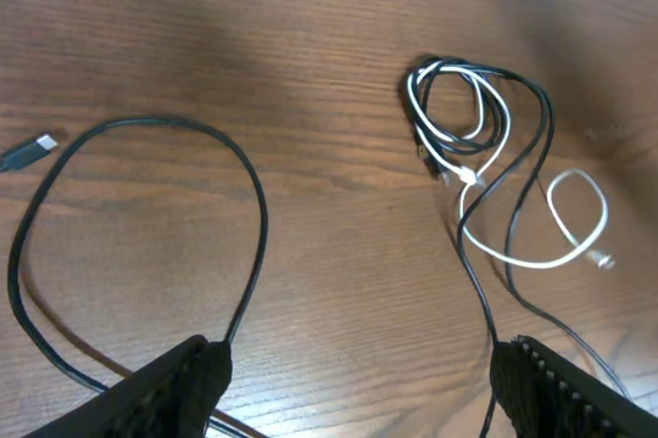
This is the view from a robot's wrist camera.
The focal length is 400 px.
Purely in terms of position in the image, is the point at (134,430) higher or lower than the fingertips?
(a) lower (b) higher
(a) lower
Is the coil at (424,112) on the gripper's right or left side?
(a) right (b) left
(a) right
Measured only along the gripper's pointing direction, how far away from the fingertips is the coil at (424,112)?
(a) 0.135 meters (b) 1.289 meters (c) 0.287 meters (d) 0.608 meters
(c) 0.287 meters
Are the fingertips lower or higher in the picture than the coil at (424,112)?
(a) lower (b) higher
(a) lower
